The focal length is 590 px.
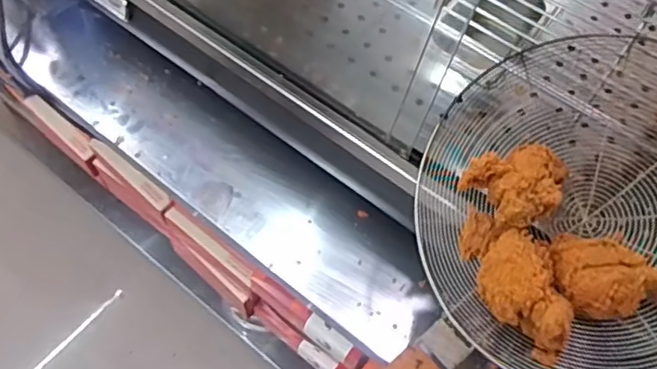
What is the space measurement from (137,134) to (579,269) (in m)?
0.538

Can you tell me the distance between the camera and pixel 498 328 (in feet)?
1.604

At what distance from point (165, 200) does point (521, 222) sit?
573mm

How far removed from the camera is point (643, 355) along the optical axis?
471mm

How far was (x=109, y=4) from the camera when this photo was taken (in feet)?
2.376

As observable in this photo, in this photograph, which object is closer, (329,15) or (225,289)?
(329,15)

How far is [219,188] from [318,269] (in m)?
0.159

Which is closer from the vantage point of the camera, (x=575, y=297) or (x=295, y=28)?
(x=575, y=297)

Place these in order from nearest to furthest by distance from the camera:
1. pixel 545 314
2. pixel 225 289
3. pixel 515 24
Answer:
pixel 545 314
pixel 515 24
pixel 225 289

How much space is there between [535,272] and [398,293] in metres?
0.225

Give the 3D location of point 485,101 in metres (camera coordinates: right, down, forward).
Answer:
(0.168, -0.090, 0.639)

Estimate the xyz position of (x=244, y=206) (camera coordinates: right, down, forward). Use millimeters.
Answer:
(-100, 26, 709)

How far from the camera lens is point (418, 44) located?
676 millimetres

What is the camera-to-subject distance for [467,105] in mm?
634

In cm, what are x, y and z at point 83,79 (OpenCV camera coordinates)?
(-33.2, -14.2, 80.0)

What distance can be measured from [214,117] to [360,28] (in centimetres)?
22.1

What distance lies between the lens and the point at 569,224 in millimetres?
542

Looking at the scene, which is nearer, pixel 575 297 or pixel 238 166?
pixel 575 297

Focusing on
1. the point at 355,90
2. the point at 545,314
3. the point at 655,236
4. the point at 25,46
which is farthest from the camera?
the point at 25,46

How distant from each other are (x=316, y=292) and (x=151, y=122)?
0.310 m

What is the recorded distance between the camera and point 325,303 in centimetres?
66.6

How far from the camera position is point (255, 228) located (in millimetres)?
701

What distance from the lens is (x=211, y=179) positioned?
2.381ft
